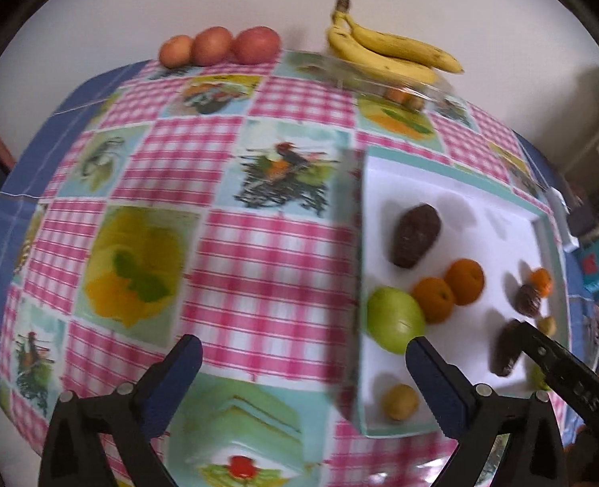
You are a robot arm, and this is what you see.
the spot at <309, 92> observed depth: 11.0 in
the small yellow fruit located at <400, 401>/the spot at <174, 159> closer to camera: the small yellow fruit located at <400, 401>
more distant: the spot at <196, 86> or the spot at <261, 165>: the spot at <196, 86>
